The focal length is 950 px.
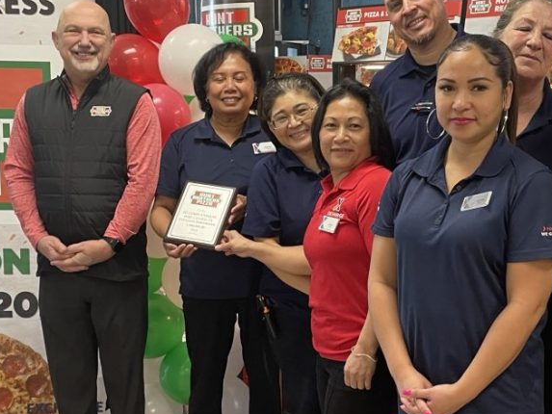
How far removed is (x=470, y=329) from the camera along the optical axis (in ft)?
6.81

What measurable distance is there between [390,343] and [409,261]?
0.23 m

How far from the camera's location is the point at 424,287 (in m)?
2.12

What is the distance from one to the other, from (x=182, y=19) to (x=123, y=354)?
137cm

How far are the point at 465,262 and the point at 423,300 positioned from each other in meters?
0.15

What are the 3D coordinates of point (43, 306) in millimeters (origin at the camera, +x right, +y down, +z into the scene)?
(-832, 359, 3396)

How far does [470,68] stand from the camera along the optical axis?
209cm

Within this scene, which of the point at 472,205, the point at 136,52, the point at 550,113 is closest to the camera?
the point at 472,205

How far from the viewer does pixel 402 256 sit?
2.17 meters

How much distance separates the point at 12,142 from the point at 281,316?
3.82 feet

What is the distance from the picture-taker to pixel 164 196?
10.7ft

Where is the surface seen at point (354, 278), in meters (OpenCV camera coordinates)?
(0.21, 0.19, 2.54)

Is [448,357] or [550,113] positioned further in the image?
[550,113]

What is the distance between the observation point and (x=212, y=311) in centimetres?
323

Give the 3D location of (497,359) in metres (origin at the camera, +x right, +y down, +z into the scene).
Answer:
(0.48, 0.33, 2.03)

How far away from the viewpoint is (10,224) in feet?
13.5

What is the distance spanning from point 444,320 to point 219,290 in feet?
4.03

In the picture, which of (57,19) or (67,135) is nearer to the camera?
(67,135)

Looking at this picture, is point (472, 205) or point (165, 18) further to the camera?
point (165, 18)

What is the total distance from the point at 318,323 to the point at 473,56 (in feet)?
2.99

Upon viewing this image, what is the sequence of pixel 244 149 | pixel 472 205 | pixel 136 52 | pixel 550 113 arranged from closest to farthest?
1. pixel 472 205
2. pixel 550 113
3. pixel 244 149
4. pixel 136 52

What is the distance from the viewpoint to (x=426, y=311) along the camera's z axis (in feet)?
6.98

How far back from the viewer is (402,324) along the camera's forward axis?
2.24m
